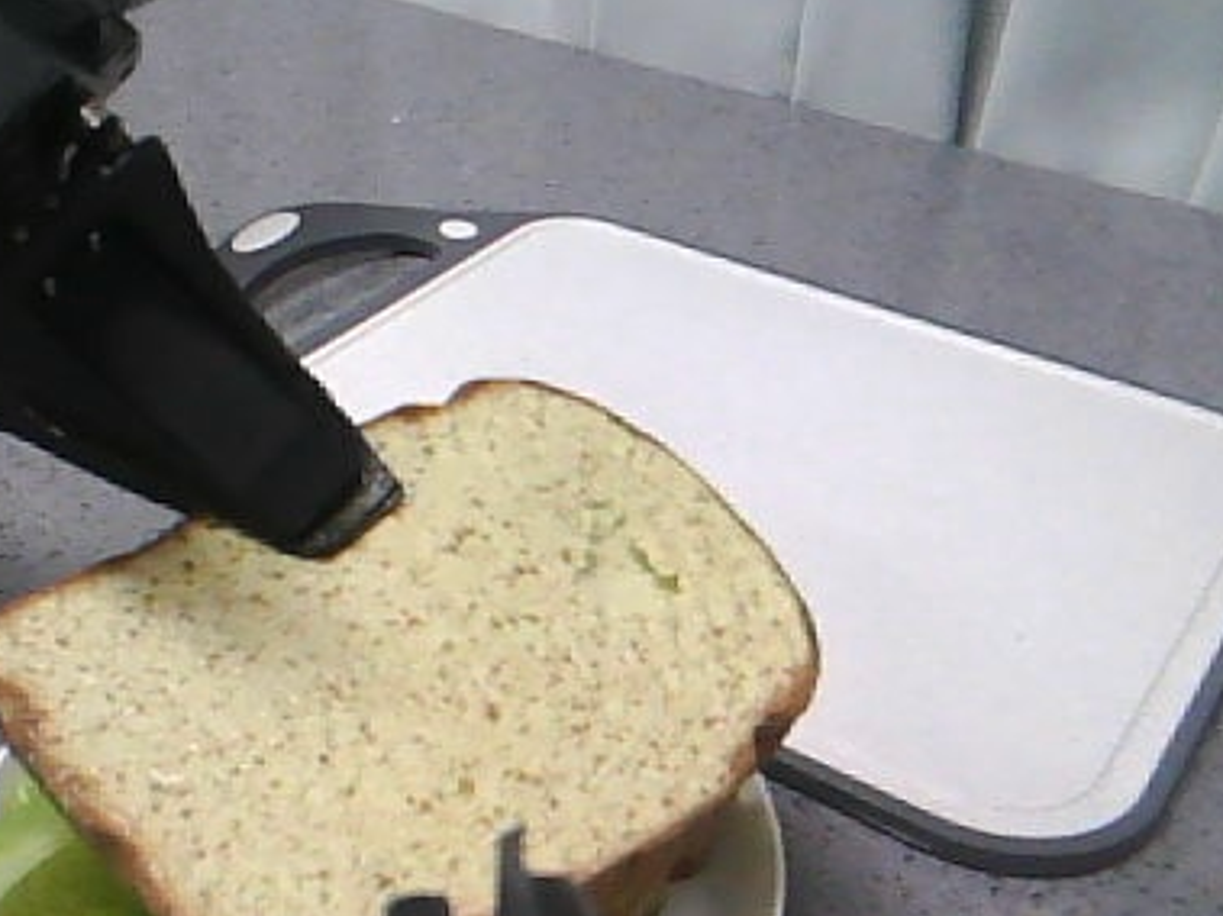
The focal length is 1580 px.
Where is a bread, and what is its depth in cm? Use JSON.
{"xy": [556, 646], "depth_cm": 30.2}
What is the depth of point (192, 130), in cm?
72.7
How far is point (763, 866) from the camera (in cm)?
35.4
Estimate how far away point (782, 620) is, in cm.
30.1
